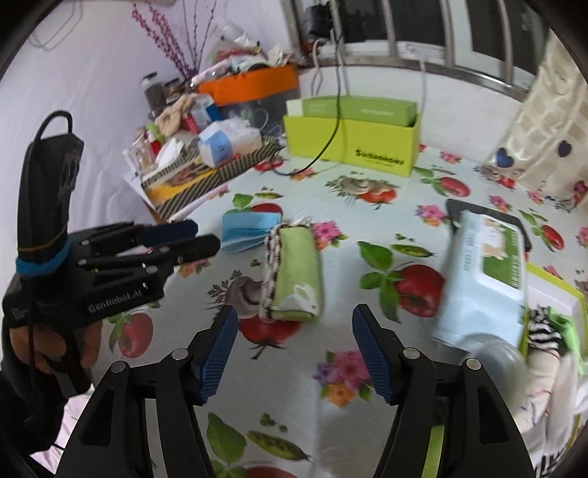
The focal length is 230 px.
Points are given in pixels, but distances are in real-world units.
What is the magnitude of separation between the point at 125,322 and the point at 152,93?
3.106 ft

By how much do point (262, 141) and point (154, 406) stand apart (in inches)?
23.25

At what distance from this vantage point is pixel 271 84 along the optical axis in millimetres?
463

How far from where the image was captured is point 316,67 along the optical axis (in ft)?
1.51

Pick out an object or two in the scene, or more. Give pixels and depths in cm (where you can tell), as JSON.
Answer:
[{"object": "lime tray", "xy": [551, 291]}, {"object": "lime-green box", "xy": [353, 136], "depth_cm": 36.7}, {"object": "striped sock", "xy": [548, 327]}, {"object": "folded green cloth", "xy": [294, 276], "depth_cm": 21.5}, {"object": "blue face mask", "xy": [247, 230], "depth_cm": 28.4}]

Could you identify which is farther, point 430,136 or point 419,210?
point 430,136

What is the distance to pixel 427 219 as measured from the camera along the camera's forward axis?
0.28 m

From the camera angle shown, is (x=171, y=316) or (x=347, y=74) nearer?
(x=171, y=316)

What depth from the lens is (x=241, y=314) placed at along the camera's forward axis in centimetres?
23.0

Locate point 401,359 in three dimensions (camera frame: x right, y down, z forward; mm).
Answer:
(41, 41, 72)

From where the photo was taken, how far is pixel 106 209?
78.4 cm

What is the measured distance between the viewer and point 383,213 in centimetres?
30.1

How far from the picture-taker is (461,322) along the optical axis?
139 millimetres

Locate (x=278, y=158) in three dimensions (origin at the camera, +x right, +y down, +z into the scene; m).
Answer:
(-0.033, -0.207, 0.482)

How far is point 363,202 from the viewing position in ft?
1.07

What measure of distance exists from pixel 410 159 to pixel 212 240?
0.35 m

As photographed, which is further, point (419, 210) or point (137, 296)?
point (419, 210)

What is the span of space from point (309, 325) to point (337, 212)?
0.571 ft
